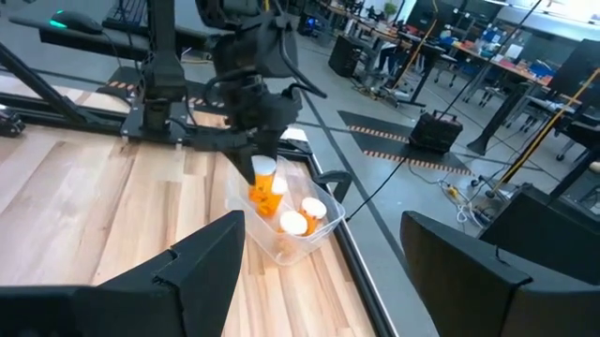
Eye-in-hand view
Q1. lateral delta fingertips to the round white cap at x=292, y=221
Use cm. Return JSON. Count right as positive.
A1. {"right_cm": -1.9}

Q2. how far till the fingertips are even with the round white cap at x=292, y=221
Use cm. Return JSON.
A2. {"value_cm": 34.0}

